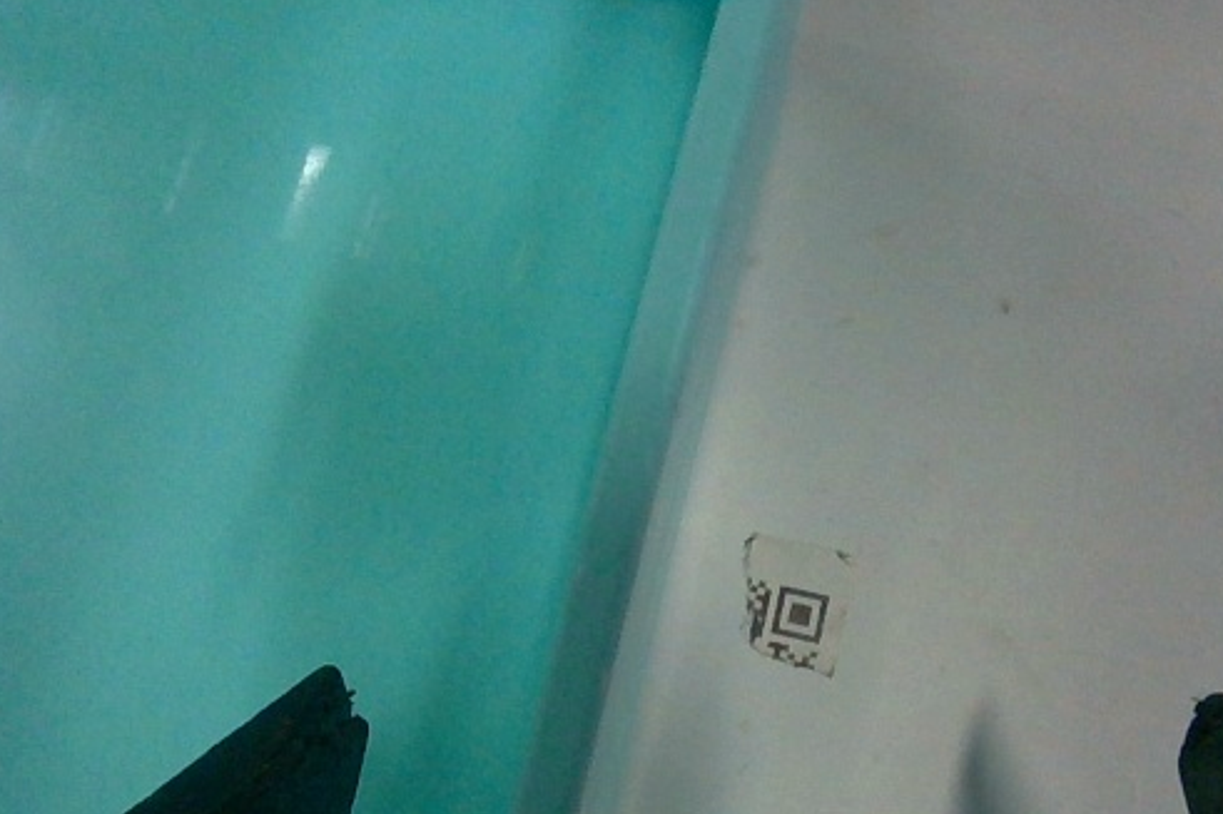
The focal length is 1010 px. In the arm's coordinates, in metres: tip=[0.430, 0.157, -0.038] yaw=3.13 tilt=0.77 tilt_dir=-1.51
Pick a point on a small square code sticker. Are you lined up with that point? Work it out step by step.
Small square code sticker: pixel (798, 603)
Going straight down, the gripper lands at: (767, 718)
Offset right in the picture: about 0.005 m
Offset up in the picture: about 0.018 m
Picture right, in the arm's axes = (cos(yaw), sin(yaw)) = (cos(3.13), sin(3.13)) = (-1.000, 0.012)
Picture up, in the arm's axes = (-sin(yaw), cos(yaw)) = (-0.012, -1.000)
Move = offset right * picture right + offset up * picture up = 0.005 * (-1.000, 0.012) + 0.018 * (-0.012, -1.000) = (-0.005, -0.018) m
Goal = tip + move = (0.430, 0.157) + (-0.005, -0.018) = (0.425, 0.139) m
Distance to move = sqrt((-0.005)^2 + (-0.018)^2) = 0.019 m
Lined up (within 0.02 m)? 0.019 < 0.02, so yes
